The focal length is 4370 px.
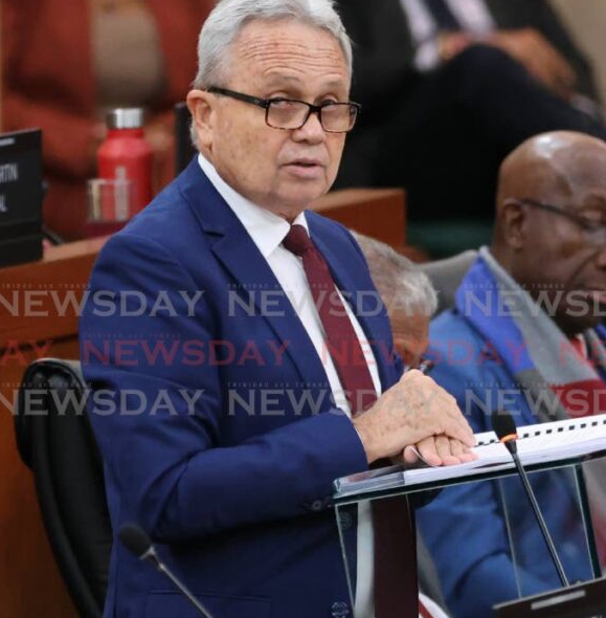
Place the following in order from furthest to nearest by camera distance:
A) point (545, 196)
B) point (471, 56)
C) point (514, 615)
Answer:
1. point (471, 56)
2. point (545, 196)
3. point (514, 615)

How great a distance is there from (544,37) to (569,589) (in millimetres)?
6462

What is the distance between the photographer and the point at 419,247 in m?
8.43

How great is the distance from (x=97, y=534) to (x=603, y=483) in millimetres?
1149

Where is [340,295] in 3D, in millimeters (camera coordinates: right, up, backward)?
(39, 13, -4485)

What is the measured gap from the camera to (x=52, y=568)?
5776mm

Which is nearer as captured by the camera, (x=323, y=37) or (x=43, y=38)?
(x=323, y=37)

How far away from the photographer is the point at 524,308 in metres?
5.84

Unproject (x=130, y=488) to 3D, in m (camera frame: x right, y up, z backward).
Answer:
(-0.16, -0.17, -4.12)

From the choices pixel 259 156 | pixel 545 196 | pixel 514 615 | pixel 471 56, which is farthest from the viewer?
pixel 471 56

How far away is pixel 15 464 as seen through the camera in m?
5.71

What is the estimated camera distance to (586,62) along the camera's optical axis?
10195 mm

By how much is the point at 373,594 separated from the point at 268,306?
1.13 feet

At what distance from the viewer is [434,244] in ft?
27.7

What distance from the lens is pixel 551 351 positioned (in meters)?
5.83

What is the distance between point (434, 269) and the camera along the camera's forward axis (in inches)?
250

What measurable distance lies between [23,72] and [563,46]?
1.66 m

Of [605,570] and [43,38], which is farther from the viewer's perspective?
[43,38]

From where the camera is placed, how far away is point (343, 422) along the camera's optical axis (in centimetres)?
415

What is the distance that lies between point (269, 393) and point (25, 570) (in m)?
1.55

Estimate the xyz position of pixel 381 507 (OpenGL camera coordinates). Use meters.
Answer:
(0.07, -0.19, -4.10)

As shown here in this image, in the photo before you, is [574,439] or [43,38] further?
[43,38]

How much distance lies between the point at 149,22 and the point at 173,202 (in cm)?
477
